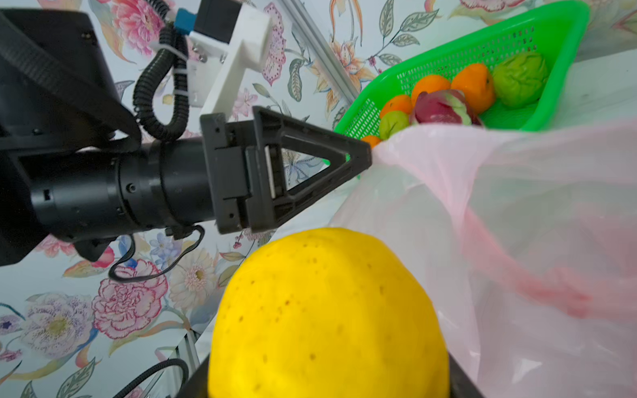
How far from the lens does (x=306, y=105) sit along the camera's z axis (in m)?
0.771

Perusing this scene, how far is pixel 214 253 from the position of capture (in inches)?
26.70

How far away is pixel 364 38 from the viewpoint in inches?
26.17

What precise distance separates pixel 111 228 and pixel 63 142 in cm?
5.2

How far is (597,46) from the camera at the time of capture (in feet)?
1.322

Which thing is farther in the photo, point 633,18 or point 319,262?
point 633,18

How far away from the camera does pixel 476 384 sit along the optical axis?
0.235 meters

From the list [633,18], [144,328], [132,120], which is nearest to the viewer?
[132,120]

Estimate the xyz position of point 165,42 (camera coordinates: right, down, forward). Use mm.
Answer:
(-96, -92, 172)

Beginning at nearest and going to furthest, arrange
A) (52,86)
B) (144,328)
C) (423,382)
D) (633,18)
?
(423,382) → (52,86) → (633,18) → (144,328)

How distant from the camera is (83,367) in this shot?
22.08 inches

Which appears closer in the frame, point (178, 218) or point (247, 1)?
point (178, 218)

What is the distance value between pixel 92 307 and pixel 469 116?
76.6 centimetres

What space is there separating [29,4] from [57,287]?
474 mm

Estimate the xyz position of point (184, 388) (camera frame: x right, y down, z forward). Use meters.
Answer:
(-0.035, 0.046, 0.071)

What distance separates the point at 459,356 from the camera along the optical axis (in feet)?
0.823

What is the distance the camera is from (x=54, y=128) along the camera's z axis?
0.474ft

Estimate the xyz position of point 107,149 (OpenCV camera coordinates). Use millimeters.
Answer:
(-131, -29, 172)

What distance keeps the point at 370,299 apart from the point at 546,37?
485 millimetres

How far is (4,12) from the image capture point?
0.122 m

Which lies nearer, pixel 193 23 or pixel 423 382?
pixel 423 382

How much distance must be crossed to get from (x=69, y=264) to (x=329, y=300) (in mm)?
683

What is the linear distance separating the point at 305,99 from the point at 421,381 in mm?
768
